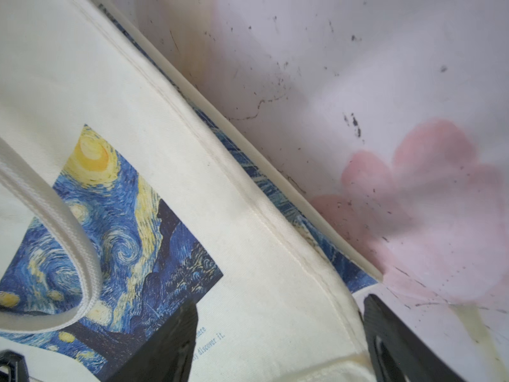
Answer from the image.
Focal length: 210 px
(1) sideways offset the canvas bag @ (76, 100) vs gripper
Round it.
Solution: Left 13cm.
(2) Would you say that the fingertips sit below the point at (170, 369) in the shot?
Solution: No.
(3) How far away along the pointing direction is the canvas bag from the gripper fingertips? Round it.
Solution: 8cm.
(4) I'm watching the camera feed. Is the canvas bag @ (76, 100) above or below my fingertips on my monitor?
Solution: Above.
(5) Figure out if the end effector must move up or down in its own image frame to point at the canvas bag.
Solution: Up.
